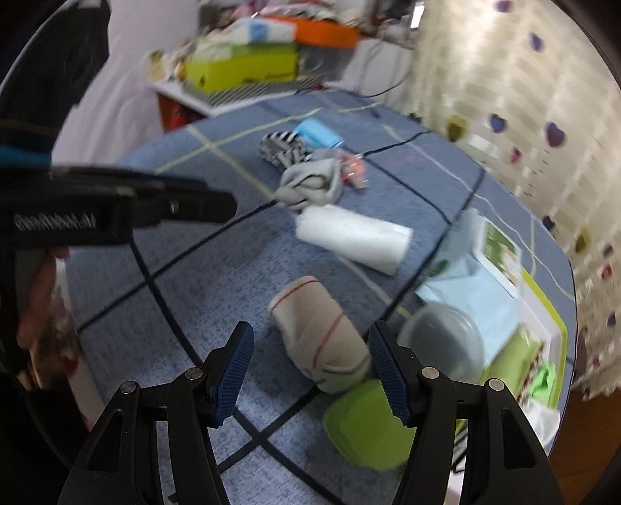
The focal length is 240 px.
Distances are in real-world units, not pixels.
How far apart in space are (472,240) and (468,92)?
0.475 metres

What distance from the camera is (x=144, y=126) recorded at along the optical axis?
761 mm

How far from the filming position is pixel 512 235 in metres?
0.306

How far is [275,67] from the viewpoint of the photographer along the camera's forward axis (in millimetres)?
469

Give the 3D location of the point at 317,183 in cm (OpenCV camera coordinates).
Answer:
(0.7, -7.3, 20.7)

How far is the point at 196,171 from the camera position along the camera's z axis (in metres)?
0.271

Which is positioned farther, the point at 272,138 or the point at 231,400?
the point at 272,138

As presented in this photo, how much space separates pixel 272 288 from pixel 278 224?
7.1 cm

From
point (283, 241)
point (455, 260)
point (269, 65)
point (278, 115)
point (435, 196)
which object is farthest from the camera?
point (269, 65)

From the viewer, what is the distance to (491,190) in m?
0.369

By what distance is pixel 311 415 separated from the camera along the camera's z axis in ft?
0.487

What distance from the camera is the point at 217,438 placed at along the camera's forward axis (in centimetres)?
12.7

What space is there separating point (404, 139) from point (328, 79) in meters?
0.429

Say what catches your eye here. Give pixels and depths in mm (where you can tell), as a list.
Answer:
- green lid (369, 424): 102 mm
- clear lidded tub (446, 342)
- green-rimmed tray (547, 311)

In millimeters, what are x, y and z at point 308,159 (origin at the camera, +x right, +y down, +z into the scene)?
(-1, -131, 281)

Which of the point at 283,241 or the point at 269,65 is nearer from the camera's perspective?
the point at 283,241

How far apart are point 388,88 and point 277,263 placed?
69.4cm

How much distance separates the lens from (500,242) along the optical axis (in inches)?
7.12
